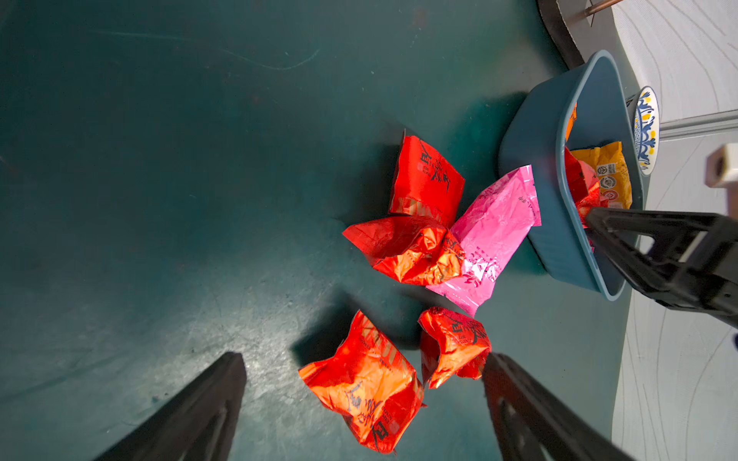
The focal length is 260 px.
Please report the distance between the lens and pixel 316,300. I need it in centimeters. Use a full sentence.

In camera coordinates, pixel 316,300 has a depth of 17.5 cm.

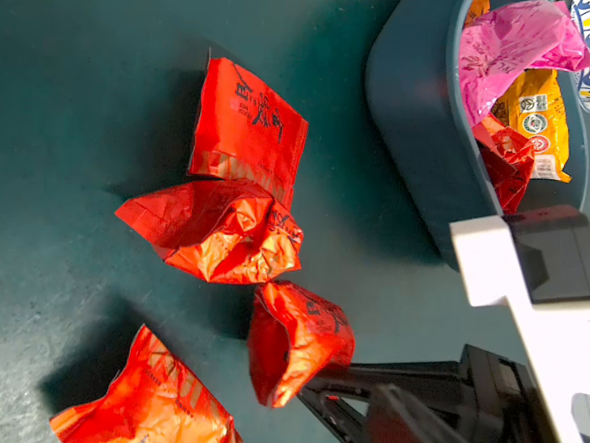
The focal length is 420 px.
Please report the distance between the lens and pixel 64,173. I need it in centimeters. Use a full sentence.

In camera coordinates, pixel 64,173 has a depth of 15.8 cm.

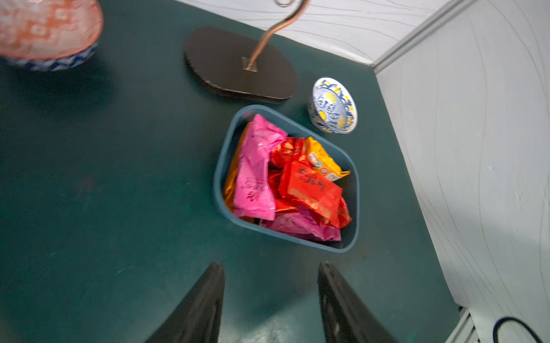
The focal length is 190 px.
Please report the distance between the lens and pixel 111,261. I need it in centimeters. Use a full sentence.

In camera coordinates, pixel 111,261 has a depth of 20.9 cm.

